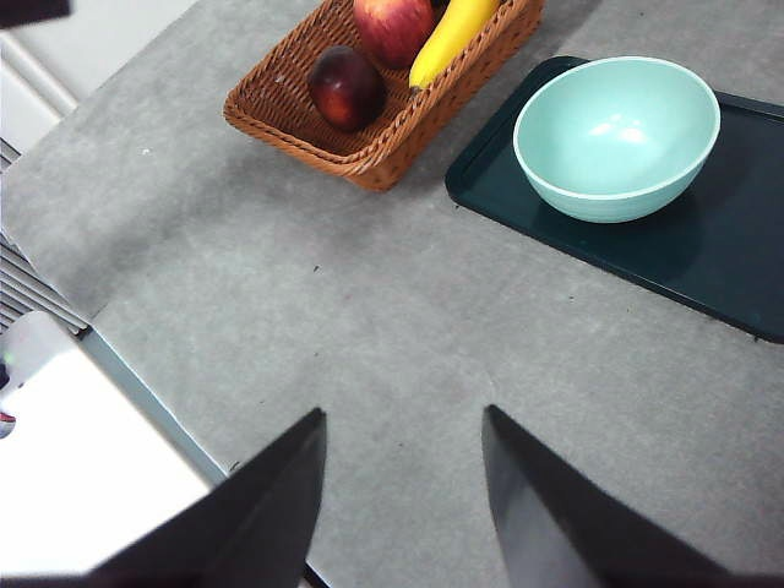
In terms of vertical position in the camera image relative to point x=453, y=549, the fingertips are further up.
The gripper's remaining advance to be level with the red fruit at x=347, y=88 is 39 cm.
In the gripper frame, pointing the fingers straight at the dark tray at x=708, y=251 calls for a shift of 19 cm right and 3 cm down.
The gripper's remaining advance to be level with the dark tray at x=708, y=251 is 22 cm.
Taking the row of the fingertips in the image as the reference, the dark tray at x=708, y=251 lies above it.
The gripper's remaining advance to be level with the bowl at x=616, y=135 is 31 cm.
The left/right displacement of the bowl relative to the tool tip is 15 cm right.
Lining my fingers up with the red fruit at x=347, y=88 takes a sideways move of 5 cm left.
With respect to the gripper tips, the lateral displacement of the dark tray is 19 cm right.
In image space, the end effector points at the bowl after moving up.
